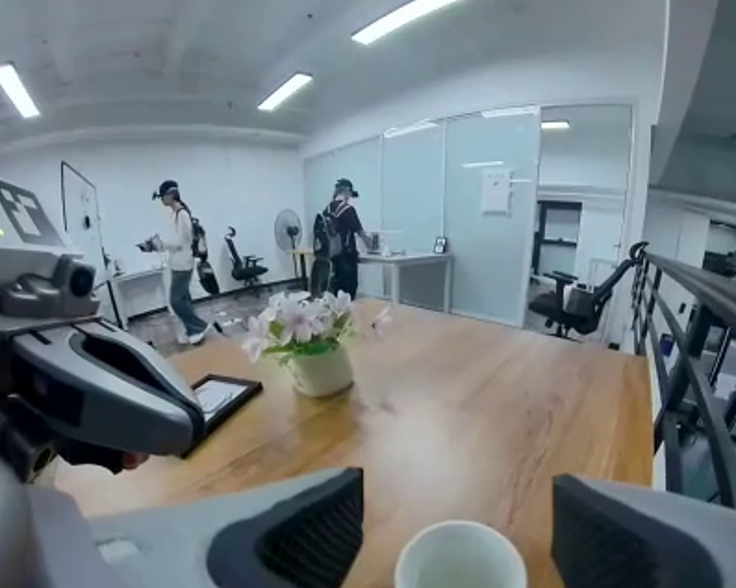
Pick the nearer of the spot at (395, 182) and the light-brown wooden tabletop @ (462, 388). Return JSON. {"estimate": "light-brown wooden tabletop @ (462, 388)"}
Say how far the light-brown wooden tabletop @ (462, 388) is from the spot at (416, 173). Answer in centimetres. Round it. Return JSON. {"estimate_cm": 358}
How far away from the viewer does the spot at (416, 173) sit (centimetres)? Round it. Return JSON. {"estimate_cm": 355}
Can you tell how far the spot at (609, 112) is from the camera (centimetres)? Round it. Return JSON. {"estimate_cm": 191}
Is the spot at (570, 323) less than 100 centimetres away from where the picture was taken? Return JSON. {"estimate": false}
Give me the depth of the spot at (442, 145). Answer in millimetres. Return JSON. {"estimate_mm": 3210}
